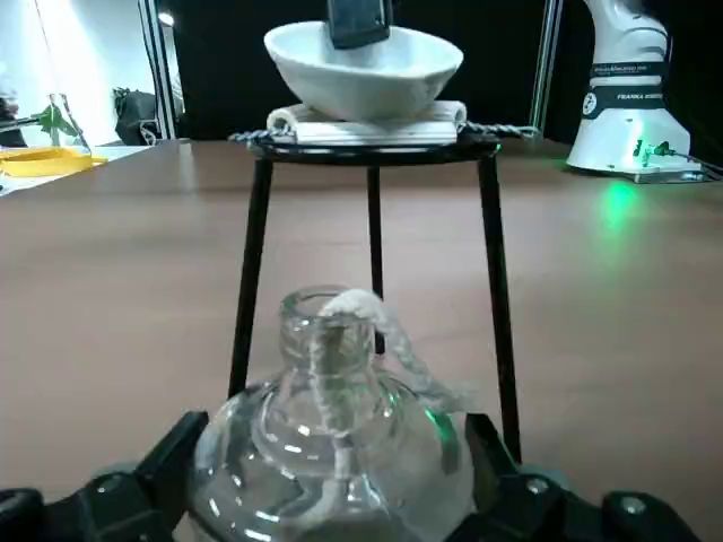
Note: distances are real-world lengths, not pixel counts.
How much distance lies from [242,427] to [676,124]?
2.861 ft

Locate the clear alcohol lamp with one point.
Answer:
(329, 442)

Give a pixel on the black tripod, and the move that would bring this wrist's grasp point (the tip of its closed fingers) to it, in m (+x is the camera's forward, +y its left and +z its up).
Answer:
[251,272], offset (-0.011, 0.029, 0.052)

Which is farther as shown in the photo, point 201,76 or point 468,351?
point 201,76

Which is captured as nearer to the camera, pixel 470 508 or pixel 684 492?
pixel 470 508

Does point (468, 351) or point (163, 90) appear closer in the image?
point (468, 351)

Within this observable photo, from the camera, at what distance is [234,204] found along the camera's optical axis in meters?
0.587

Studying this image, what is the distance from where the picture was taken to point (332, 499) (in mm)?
112

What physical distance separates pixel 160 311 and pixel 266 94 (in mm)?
1119

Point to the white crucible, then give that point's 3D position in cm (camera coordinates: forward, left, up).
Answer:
(362,73), at (12.0, 0.0, 5.6)

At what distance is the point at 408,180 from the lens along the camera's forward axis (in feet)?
2.451

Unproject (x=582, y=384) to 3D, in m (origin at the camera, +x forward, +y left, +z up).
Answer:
(0.228, -0.114, -0.056)

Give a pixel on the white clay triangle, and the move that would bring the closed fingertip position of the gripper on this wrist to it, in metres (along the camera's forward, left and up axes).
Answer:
(367,127), offset (-0.028, -0.009, 0.095)

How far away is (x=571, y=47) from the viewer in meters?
1.213

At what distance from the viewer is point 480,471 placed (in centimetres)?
11.7

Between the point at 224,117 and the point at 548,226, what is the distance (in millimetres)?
1088

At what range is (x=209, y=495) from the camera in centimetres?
11.9

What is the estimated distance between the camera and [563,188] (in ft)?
2.243

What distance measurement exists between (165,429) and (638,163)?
80.9 centimetres

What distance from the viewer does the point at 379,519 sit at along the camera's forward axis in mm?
112

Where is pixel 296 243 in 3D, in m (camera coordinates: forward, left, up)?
(0.437, 0.067, 0.034)
